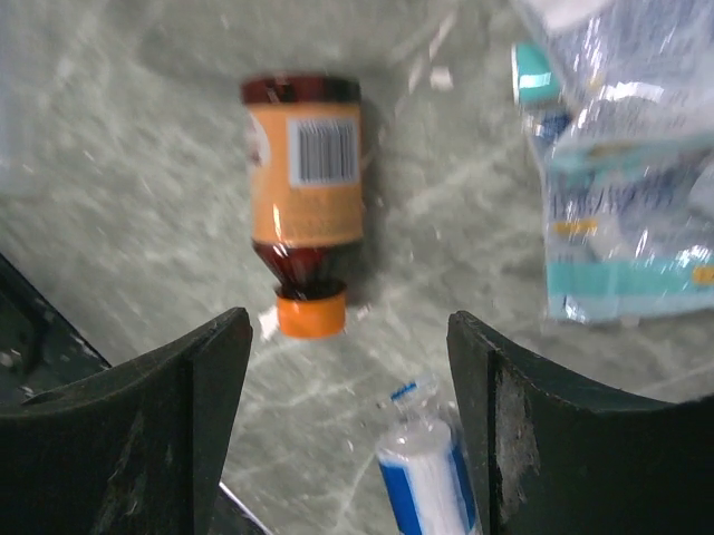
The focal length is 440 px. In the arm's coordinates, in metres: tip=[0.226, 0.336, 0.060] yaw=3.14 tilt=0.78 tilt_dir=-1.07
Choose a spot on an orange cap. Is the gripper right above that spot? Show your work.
Orange cap: pixel (318, 318)
Where the gripper would land: (403, 282)
Offset right in the picture ≈ -0.023 m
Offset up in the picture ≈ -0.010 m
Picture right, in the arm's axes = (cos(yaw), sin(yaw)) = (cos(3.14), sin(3.14)) = (-1.000, 0.002)
Picture up, in the arm's axes = (-sin(yaw), cos(yaw)) = (-0.002, -1.000)
Move = offset right × picture right + offset up × picture up = -0.023 × (-1.000, 0.002) + (-0.010) × (-0.002, -1.000) = (0.023, 0.010) m
New position = tip + move = (0.226, 0.336) + (0.023, 0.010) = (0.249, 0.346) m
Length of the move = √(0.023² + 0.010²) = 0.025 m
Lined up (within 0.02 m)? 0.025 ≥ 0.02, so no
